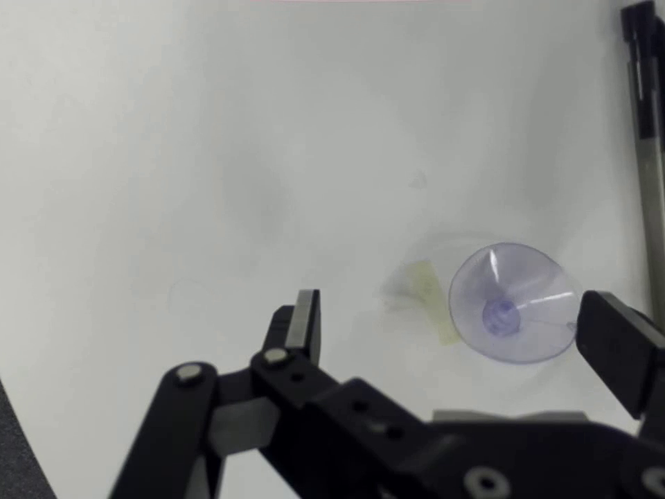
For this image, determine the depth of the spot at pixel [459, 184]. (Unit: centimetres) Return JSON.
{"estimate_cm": 16.5}
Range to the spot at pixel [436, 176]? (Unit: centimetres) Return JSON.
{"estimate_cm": 16.6}
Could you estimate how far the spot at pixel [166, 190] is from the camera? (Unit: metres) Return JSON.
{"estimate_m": 0.187}
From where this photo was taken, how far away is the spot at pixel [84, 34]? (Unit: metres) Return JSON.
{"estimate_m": 0.172}
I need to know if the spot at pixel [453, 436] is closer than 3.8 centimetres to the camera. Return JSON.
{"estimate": false}
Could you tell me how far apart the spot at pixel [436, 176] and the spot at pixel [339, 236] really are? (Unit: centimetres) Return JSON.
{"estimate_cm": 4.2}
